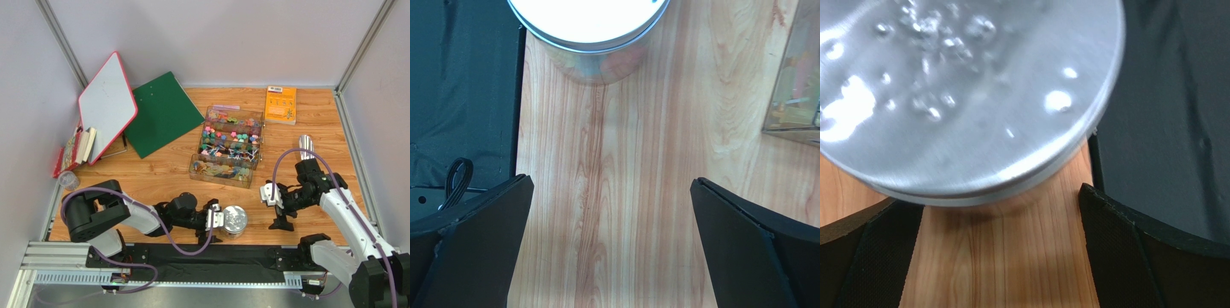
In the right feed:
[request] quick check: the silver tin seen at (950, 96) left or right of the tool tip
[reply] left
